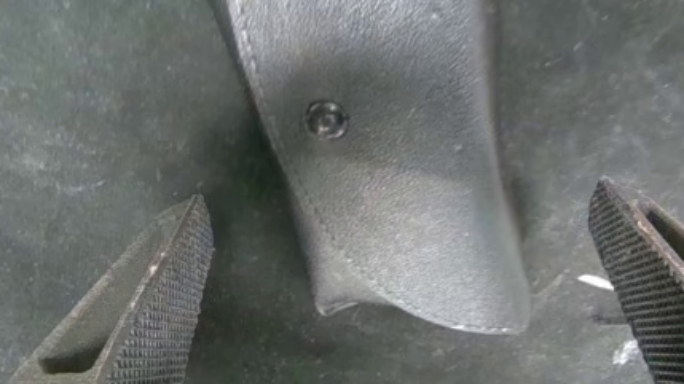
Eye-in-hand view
(1) How far away does the black curved hard case at (377,113) sit from the point where this was shot? A rough figure will do. Answer in a sentence.
Solution: From the viewpoint of this photo, the black curved hard case at (377,113) is 12 cm away.
(2) Estimate the camera's range to the spot at pixel (517,13). A rough figure will do. Answer in a sentence.
Solution: The spot at pixel (517,13) appears at a camera distance of 15 cm.
(3) How far from the camera would you say the spot at pixel (523,372) is? A rough figure will do. Answer in a sentence.
Solution: Along the camera's viewing axis, the spot at pixel (523,372) is 23 cm out.
(4) Which of the two, the spot at pixel (660,357) or the spot at pixel (581,201), is further from the camera? Answer in a sentence.
Solution: Comparing how far the spot at pixel (660,357) and the spot at pixel (581,201) are from the camera, the farther is the spot at pixel (581,201).
(5) Along the viewing direction, how far away is the spot at pixel (292,349)? A rough figure will do. Answer in a sentence.
Solution: Looking through the camera, the spot at pixel (292,349) is about 19 cm away.
(6) Can you see whether the spot at pixel (584,333) or the spot at pixel (188,126) is farther from the camera? Answer in a sentence.
Solution: Ranking the spot at pixel (584,333) and the spot at pixel (188,126) by depth, the farther comes out as the spot at pixel (584,333).
